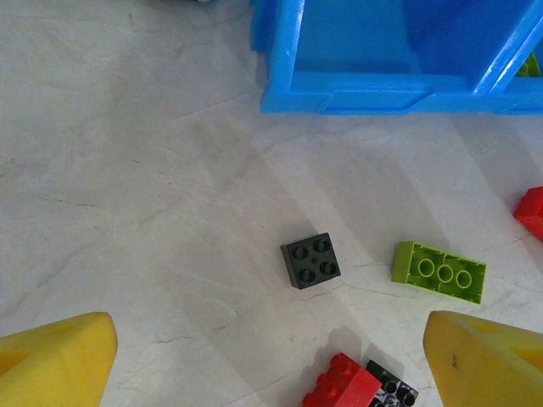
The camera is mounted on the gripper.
With axes x right, y down, z forward, give the vector in centimetres that goes from the camera to the loose lime.
=> (13.1, 5.1, 25.1)
